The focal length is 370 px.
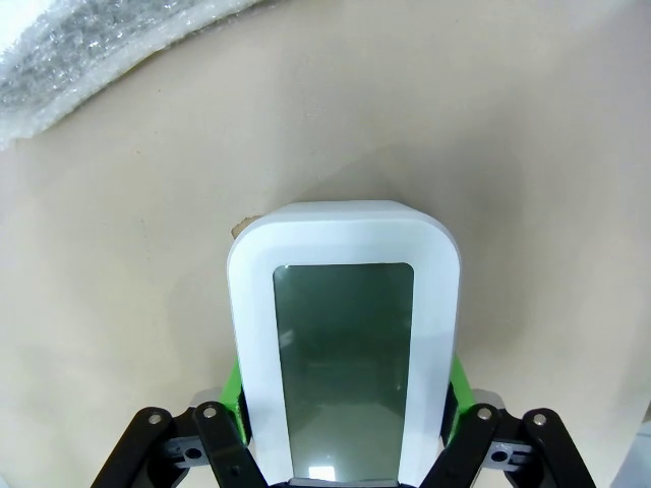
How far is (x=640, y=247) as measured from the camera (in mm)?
140

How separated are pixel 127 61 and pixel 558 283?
21.5cm

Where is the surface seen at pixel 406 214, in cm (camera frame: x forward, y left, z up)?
(9.6, -2.1, 1.0)

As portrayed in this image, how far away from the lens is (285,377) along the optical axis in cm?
10.5

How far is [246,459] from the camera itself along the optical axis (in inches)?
3.10

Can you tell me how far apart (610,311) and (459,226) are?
0.333ft

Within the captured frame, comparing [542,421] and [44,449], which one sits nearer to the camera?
[542,421]

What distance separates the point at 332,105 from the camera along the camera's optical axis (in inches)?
5.33

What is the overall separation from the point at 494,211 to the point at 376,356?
8.0cm

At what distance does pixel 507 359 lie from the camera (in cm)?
15.8

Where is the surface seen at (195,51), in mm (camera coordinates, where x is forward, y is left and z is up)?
(132, 54, 84)

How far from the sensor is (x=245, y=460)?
7.8 cm

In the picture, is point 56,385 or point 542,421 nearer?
point 542,421

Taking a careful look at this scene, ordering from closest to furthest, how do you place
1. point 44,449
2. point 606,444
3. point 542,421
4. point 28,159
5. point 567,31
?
point 542,421 < point 567,31 < point 28,159 < point 606,444 < point 44,449

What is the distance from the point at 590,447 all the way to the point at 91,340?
1.022ft

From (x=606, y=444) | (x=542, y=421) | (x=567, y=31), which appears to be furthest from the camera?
(x=606, y=444)

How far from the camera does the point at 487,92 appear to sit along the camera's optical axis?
0.130 metres

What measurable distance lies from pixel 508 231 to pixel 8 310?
285 mm

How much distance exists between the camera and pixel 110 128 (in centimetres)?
14.1

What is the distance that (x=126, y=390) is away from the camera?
0.176 meters

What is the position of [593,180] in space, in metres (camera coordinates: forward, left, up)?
(0.134, -0.121, 0.033)

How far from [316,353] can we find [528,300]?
0.105 m

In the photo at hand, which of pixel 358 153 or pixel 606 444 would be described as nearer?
pixel 358 153
